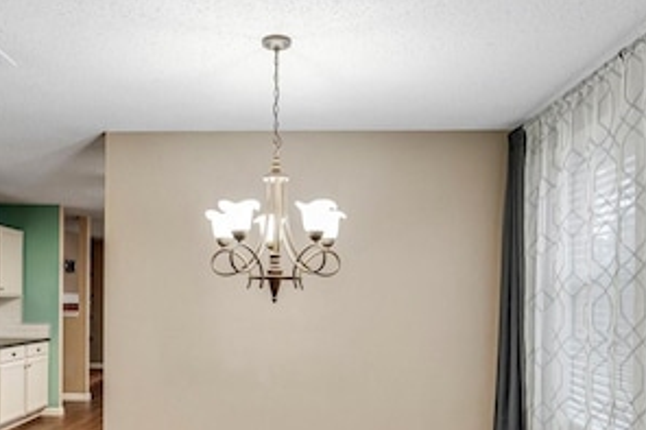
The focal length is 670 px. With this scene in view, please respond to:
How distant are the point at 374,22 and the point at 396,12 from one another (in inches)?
4.8

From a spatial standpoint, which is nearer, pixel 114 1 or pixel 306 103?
pixel 114 1

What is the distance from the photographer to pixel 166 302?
4.25 m

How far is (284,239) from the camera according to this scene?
2.85 m

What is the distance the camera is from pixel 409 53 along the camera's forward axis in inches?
122

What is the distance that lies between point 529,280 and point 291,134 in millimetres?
1726

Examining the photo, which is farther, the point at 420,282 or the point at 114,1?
the point at 420,282

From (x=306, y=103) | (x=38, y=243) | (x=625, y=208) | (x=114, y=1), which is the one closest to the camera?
(x=114, y=1)

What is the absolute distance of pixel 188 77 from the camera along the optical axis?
333 centimetres

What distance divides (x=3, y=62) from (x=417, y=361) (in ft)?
9.53

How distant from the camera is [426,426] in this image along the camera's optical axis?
4.25m

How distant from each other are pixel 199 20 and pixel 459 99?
1639 mm

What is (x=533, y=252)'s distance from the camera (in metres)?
4.08

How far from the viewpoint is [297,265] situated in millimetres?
3122

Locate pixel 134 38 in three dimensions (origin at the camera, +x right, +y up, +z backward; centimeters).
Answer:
(-78, 71, -283)

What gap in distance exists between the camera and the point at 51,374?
292 inches

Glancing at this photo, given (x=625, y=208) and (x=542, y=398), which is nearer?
(x=625, y=208)

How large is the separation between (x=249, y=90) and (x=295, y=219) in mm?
1072

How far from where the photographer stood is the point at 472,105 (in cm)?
392

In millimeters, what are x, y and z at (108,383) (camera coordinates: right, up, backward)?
(-1396, -1089, -4147)

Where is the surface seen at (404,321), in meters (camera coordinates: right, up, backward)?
(0.52, -0.70, -4.32)

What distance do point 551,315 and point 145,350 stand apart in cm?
247

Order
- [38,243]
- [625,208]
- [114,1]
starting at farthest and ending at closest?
[38,243], [625,208], [114,1]
